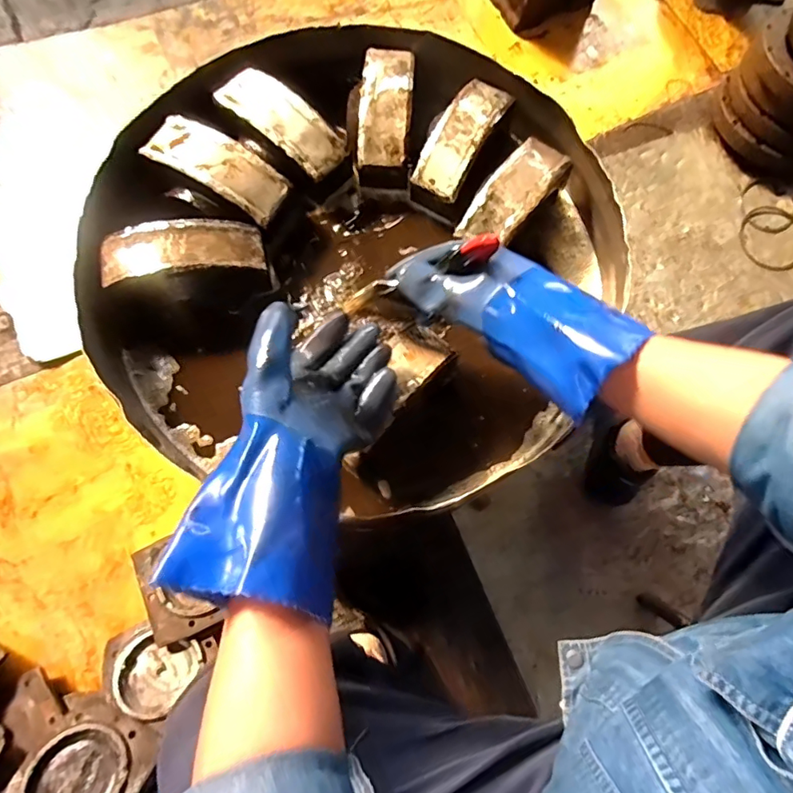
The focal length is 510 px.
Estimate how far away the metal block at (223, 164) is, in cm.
54.0
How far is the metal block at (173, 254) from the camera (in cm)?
51.5
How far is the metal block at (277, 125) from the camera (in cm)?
56.2
